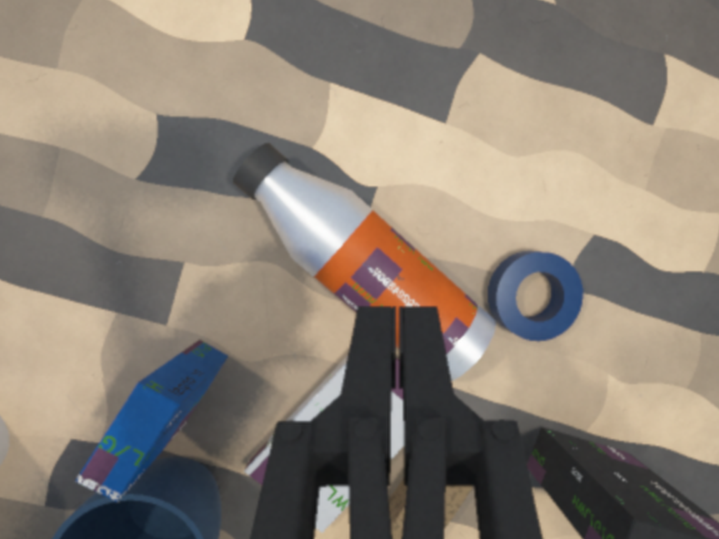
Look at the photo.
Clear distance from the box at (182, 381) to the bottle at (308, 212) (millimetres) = 75
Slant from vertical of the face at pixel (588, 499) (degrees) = 0
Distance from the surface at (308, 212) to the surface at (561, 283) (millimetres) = 162
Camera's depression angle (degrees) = 86
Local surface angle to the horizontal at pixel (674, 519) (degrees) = 90
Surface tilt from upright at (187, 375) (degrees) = 0
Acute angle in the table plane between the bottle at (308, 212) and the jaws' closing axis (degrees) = 41
